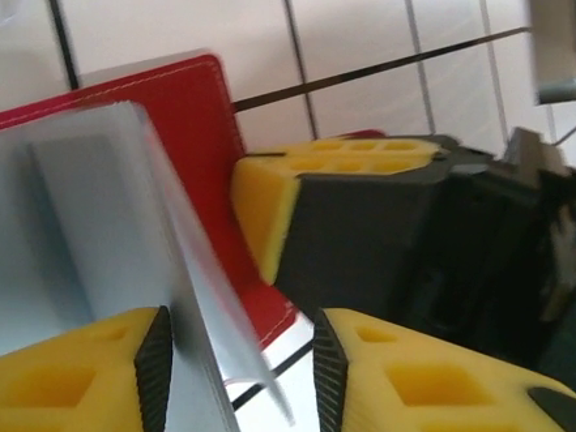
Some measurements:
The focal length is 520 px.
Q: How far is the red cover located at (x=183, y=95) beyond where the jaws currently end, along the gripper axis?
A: Roughly 90 millimeters.
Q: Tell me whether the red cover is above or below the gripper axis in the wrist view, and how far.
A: 11 millimeters up.
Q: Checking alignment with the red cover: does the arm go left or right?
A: Left.
